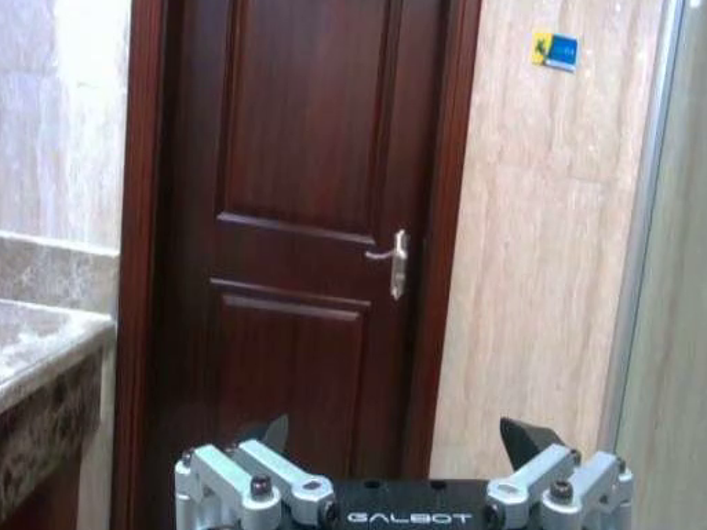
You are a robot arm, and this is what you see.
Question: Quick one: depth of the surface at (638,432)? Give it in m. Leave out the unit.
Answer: 1.177

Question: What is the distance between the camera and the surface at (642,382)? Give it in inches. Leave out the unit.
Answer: 46.7

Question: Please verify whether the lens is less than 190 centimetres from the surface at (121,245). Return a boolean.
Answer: true

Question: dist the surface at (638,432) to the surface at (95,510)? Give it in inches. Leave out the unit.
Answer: 57.2

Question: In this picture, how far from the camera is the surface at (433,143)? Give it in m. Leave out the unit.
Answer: 1.206

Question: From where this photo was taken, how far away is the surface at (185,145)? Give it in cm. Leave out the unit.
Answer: 121.1

